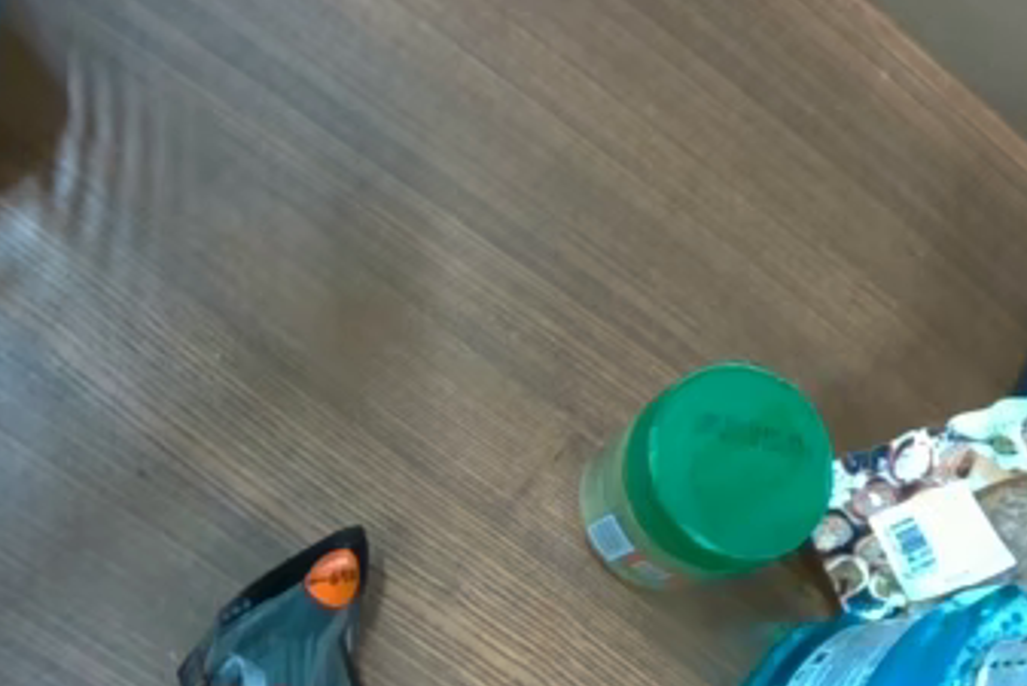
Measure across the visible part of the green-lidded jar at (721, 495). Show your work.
Physical size ≈ 6.4 cm
Edges: (639, 414), (782, 556)
Size in pixels = √((782 - 639)² + (556 - 414)²) = 202 px
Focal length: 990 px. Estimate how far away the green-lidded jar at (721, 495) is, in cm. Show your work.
Distance from the camera = focal length · physical size / size in pixels = 990 · 6.4 / 202 = 31.4 cm
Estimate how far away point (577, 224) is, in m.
0.414
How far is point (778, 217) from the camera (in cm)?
45.0
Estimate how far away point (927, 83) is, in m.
0.501
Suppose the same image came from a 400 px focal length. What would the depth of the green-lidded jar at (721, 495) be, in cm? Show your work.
Distance from the camera = focal length · physical size / size in pixels = 400 · 6.4 / 202 = 12.7 cm
